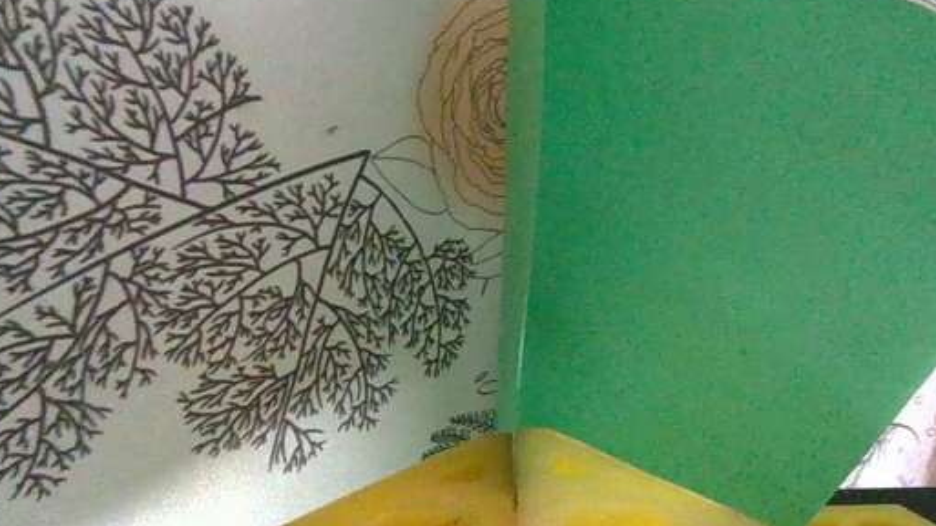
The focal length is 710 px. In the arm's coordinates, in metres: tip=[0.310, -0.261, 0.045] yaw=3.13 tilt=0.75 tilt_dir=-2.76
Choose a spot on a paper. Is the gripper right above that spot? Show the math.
Paper: at (776, 168)
Spot straight below the gripper: (401, 396)
Gap right in the picture ≈ 0.054 m
Gap up in the picture ≈ 0.035 m
Picture right, in the arm's axes = (cos(yaw), sin(yaw)) = (cos(3.13), sin(3.13)) = (-1.000, 0.012)
Picture up, in the arm's axes = (-sin(yaw), cos(yaw)) = (-0.012, -1.000)
Move = gap right × picture right + gap up × picture up = 0.054 × (-1.000, 0.012) + 0.035 × (-0.012, -1.000) = (-0.054, -0.034) m
Goal = tip + move = (0.310, -0.261) + (-0.054, -0.034) = (0.256, -0.295) m
Length of the move = √((-0.054)² + (-0.034)²) = 0.064 m
Lined up (within 0.02 m)? 0.064 ≥ 0.02, so no
